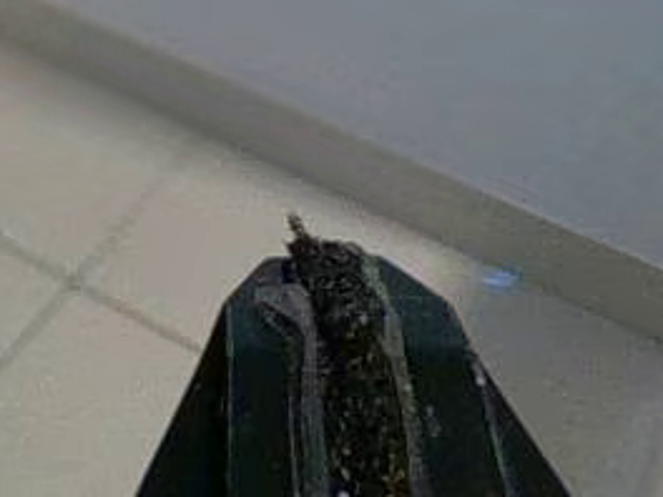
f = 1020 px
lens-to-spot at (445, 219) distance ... 105.0 centimetres
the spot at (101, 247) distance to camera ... 100.1 centimetres
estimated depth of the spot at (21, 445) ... 87.0 centimetres
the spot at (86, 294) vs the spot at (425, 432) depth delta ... 88.9 centimetres
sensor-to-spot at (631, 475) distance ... 94.3 centimetres
